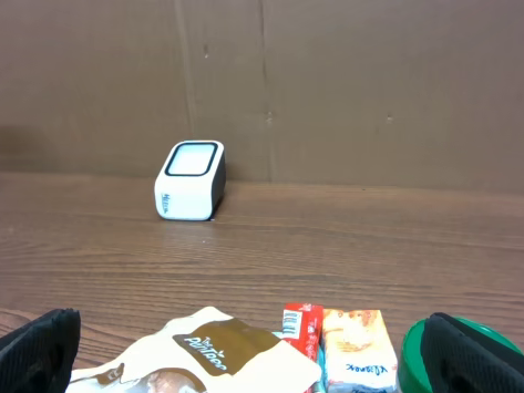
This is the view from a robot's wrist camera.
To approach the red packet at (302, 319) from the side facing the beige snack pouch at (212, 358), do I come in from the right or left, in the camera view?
left

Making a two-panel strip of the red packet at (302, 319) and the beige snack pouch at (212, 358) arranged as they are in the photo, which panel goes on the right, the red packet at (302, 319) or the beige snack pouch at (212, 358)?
the red packet

